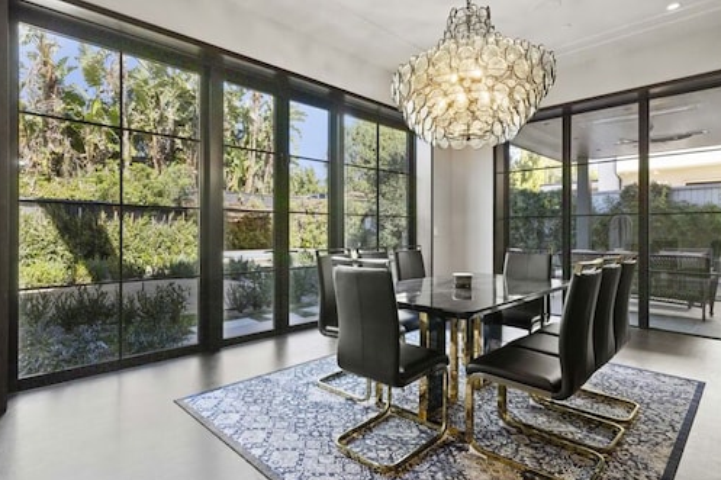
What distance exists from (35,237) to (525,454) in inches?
134

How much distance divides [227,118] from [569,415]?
366cm

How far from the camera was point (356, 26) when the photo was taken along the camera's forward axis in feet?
13.7

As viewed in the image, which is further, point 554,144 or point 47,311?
point 554,144

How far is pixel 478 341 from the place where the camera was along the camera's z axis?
10.7ft

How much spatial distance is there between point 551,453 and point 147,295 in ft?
10.2

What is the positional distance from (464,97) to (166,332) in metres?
3.08

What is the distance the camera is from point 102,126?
3059 millimetres

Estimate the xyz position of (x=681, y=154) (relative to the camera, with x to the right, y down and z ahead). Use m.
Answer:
(3.53, -0.95, 4.65)

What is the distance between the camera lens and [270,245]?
13.7ft

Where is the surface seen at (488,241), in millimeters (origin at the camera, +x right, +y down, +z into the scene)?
(1859, 19, 6048)

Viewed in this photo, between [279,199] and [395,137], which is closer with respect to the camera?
[279,199]

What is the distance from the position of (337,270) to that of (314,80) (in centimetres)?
297

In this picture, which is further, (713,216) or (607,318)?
(713,216)

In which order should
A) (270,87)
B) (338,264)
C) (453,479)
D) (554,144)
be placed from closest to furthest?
(453,479) < (338,264) < (270,87) < (554,144)

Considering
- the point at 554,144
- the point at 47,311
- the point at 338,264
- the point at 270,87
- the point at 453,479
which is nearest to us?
the point at 453,479

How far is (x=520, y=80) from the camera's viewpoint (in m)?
2.83

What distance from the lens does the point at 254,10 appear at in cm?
379

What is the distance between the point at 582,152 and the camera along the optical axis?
5.30 m

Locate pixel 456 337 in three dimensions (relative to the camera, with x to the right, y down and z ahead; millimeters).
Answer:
(585, 600, 2533)

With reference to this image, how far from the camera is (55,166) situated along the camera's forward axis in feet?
9.36

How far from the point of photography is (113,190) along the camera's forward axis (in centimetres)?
311

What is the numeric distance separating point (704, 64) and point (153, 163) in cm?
551
